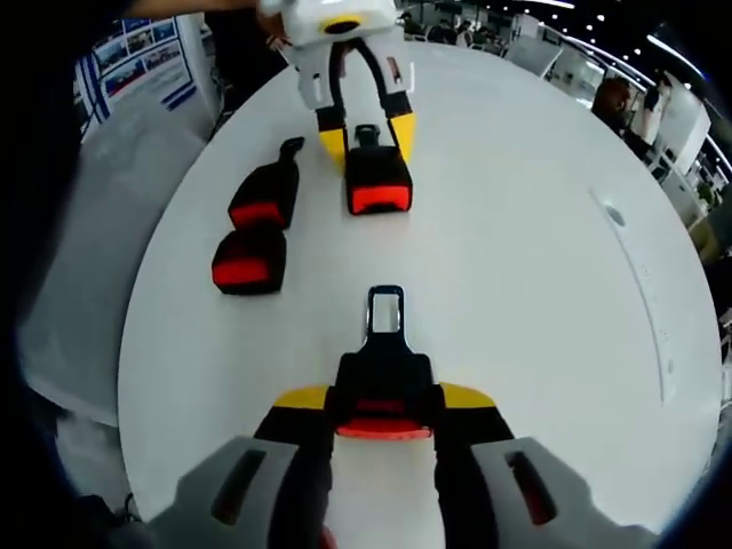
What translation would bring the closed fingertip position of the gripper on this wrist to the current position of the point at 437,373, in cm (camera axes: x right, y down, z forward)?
(3.5, -0.4, 1.3)

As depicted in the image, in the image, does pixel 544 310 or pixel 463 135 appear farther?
pixel 463 135

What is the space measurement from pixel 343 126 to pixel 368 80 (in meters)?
0.365

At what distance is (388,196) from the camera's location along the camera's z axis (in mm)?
178

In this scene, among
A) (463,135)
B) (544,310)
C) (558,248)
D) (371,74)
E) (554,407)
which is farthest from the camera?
(371,74)

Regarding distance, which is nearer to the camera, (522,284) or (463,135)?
(522,284)

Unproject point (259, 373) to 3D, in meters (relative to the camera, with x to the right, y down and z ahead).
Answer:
(-0.076, 0.062, 0.140)

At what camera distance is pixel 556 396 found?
12.4 cm

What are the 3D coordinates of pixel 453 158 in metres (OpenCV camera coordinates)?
(0.088, -0.136, 0.235)

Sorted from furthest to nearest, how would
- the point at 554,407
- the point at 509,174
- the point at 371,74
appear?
the point at 371,74
the point at 509,174
the point at 554,407

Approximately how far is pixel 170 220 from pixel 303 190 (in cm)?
18.4

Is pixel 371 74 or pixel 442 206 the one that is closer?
pixel 442 206

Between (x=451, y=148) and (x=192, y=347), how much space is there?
328mm

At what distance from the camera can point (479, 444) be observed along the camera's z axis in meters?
0.059

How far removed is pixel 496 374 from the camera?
0.136 m

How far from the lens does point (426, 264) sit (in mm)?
173

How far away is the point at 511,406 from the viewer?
0.125m

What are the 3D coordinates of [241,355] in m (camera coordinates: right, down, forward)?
(-0.092, 0.052, 0.145)

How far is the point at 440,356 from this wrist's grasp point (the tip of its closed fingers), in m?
0.045

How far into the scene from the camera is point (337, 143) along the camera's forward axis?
189 mm

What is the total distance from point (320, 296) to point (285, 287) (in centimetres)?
2.9

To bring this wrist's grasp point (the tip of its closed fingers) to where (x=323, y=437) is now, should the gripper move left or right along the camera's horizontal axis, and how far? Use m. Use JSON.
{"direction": "left", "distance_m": 0.022}

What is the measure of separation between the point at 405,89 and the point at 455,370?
0.719 ft

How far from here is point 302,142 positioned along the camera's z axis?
25.5cm

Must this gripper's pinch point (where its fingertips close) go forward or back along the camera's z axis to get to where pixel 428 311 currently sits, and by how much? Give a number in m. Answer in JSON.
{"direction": "forward", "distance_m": 0.032}

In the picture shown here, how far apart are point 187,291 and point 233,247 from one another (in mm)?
79

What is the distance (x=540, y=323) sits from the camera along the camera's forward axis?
0.149m
